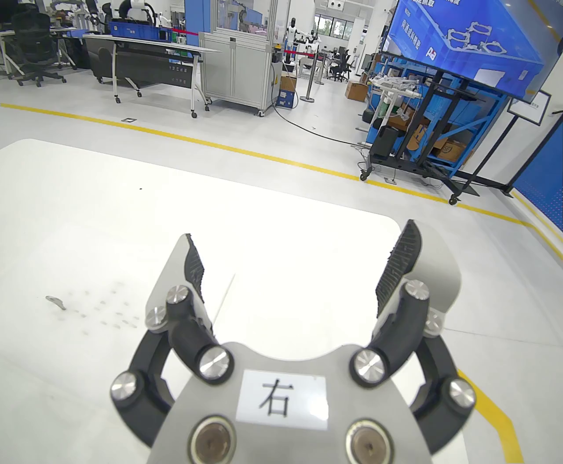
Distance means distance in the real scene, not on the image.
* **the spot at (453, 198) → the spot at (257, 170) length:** 1.97 metres
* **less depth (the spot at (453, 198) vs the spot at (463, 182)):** the spot at (453, 198)
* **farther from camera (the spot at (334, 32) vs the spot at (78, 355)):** the spot at (334, 32)
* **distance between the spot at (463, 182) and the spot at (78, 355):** 3.48 metres
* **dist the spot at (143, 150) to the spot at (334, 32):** 6.39 metres
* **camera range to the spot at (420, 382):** 0.26 metres
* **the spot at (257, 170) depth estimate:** 1.97 metres
